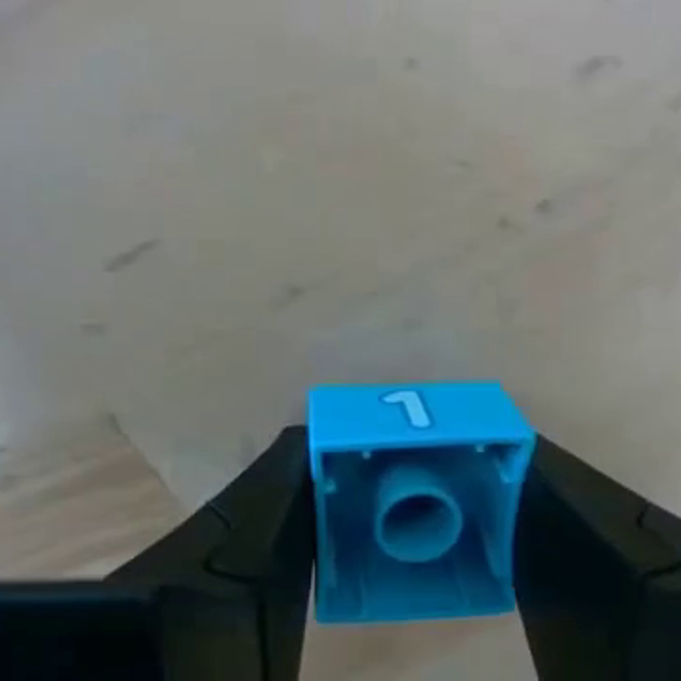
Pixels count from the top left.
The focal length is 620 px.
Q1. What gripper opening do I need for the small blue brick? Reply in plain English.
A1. 1.1 inches wide.

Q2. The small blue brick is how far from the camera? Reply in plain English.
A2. Somewhere near 3.2 inches.

